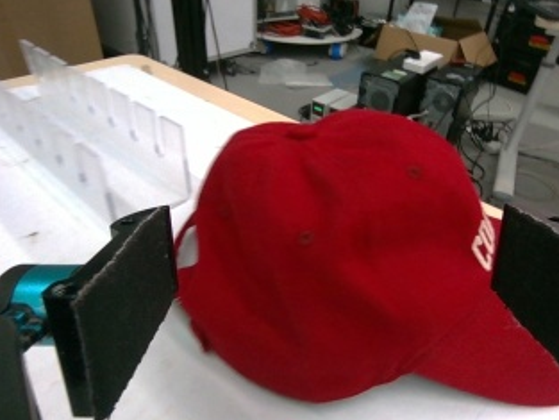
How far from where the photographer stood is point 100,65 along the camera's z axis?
59.3 cm

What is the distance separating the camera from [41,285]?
73 mm

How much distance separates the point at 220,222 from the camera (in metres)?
0.214

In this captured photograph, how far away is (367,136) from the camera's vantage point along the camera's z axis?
19.9 cm

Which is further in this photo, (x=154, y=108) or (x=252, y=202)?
(x=154, y=108)

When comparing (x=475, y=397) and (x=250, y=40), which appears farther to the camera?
(x=250, y=40)

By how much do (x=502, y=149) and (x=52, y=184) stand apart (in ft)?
5.791

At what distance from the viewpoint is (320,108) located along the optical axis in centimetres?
183.8

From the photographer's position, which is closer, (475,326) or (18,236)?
(475,326)

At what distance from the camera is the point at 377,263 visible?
17.5 cm

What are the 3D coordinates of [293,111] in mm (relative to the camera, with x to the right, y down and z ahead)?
(79, -534, 2112)

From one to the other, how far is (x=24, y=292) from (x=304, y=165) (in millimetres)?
137

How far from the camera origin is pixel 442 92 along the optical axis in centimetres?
154.3

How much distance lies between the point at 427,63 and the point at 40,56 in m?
1.447

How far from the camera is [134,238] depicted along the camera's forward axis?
79 millimetres

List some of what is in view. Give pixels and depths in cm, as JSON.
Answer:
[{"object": "cap", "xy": [343, 245], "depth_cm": 16.7}]

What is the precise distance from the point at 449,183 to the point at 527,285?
11.3 centimetres

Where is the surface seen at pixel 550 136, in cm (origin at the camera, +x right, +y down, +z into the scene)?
(142.3, -38.4, 197.3)
